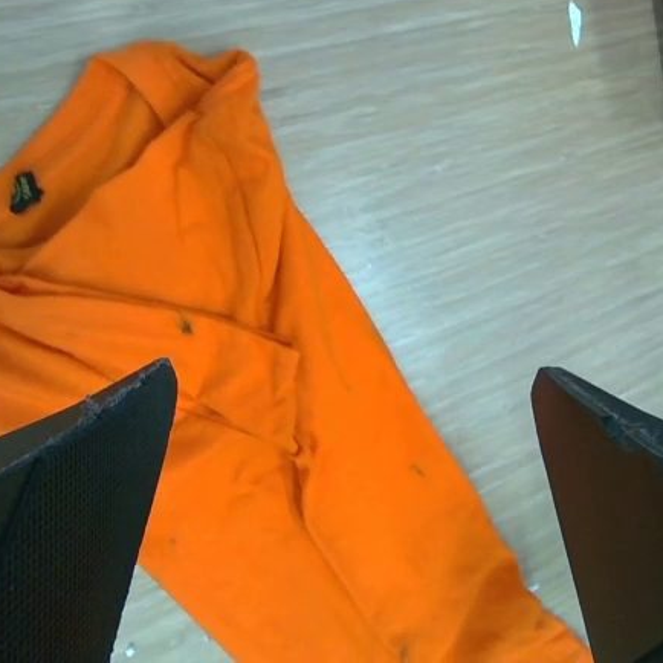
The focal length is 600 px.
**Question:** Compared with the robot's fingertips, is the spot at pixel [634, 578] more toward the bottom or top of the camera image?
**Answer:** Bottom.

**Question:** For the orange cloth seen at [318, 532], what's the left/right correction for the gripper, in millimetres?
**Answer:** Left by 31 millimetres.

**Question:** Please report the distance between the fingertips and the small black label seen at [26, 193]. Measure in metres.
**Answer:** Approximately 0.234 metres.

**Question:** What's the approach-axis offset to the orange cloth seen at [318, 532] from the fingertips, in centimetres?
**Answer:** Approximately 5.0 centimetres.

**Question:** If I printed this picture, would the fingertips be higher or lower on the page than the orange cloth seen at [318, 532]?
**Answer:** Higher.

